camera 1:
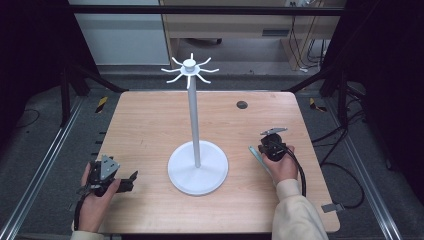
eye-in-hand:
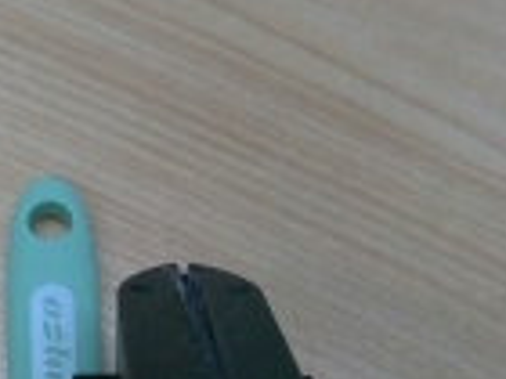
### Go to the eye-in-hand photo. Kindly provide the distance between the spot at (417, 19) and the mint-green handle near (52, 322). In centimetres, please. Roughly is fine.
About 10 centimetres

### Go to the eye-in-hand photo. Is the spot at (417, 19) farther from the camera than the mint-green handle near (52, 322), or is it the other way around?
The spot at (417, 19)

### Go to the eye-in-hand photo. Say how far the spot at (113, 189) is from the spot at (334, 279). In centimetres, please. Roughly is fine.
About 4 centimetres

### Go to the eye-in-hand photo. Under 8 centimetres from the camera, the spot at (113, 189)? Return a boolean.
False

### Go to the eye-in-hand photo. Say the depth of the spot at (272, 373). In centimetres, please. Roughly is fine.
About 8 centimetres

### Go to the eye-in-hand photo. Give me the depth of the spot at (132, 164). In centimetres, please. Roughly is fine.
About 14 centimetres

